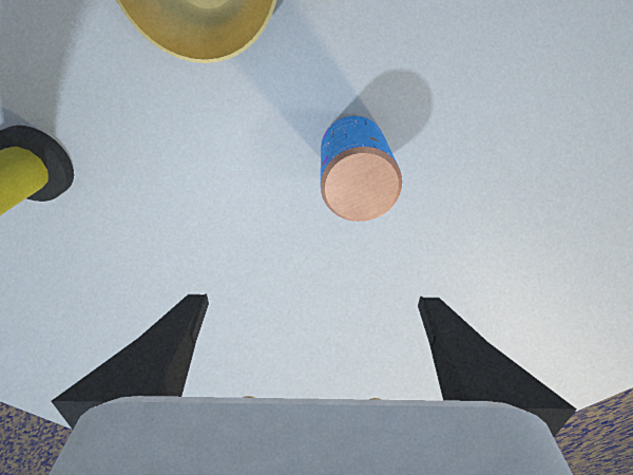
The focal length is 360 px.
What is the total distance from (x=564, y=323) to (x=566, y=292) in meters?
0.067

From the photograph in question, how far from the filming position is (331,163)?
1.017ft

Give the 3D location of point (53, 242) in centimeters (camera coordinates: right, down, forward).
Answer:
(-36.9, 0.7, 49.1)

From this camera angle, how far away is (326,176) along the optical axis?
315 millimetres

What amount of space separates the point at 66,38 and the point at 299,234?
1.076 ft

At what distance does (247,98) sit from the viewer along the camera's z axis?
1.258ft

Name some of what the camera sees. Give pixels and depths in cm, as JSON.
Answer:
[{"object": "can", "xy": [358, 170], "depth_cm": 31.1}]

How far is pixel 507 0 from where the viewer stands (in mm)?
333

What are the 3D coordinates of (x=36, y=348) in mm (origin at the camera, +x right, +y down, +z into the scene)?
(-491, 195, 617)

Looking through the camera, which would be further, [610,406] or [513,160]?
[610,406]

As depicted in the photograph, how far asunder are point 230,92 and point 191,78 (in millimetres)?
42

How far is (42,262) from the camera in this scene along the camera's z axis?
1.677 feet

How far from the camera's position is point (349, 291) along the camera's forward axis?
1.753ft

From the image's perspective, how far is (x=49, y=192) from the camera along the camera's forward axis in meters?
0.426

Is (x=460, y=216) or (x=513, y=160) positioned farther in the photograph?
(x=460, y=216)

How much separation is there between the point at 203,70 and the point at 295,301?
0.337 metres

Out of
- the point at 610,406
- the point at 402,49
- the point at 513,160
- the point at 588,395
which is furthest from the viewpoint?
the point at 610,406

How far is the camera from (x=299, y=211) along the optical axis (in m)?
0.460
